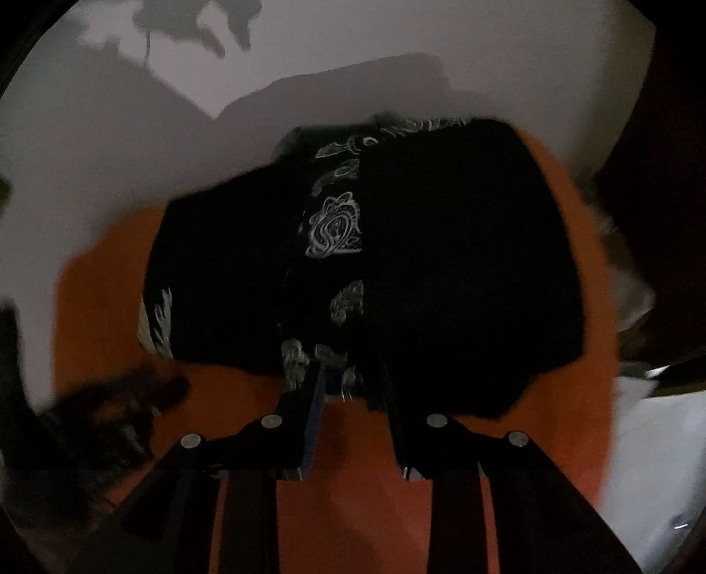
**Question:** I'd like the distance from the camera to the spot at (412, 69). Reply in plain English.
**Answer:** Roughly 36 cm from the viewpoint.

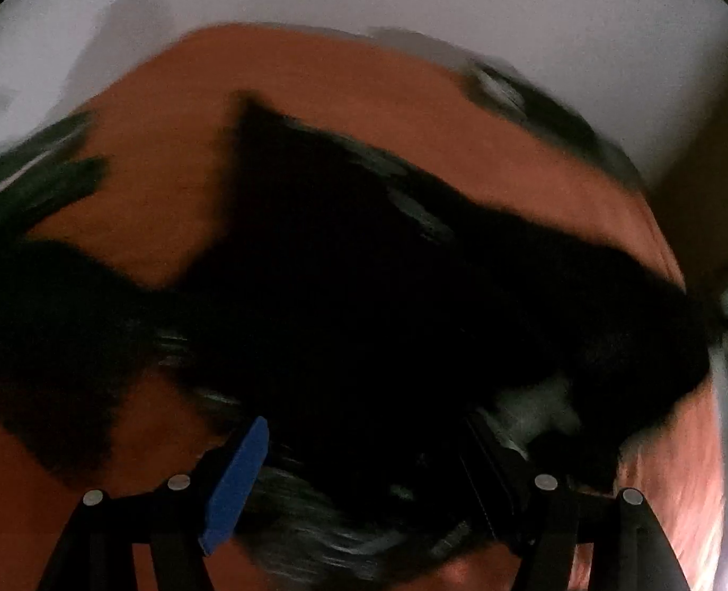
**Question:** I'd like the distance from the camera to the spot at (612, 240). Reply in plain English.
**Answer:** Roughly 45 cm from the viewpoint.

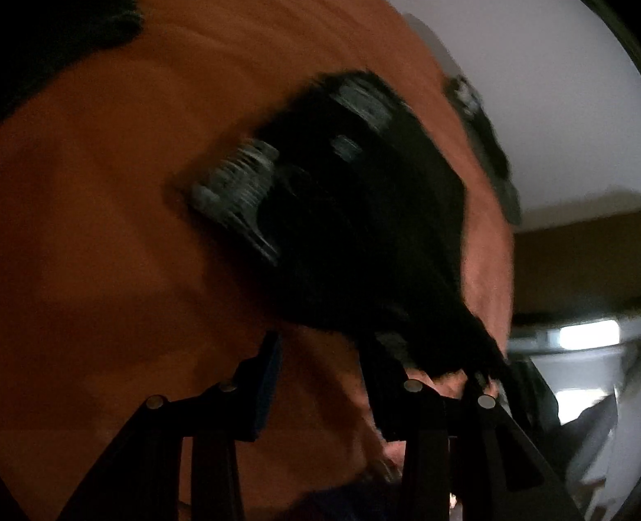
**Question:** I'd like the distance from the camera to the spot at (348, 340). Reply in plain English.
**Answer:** Roughly 21 cm from the viewpoint.

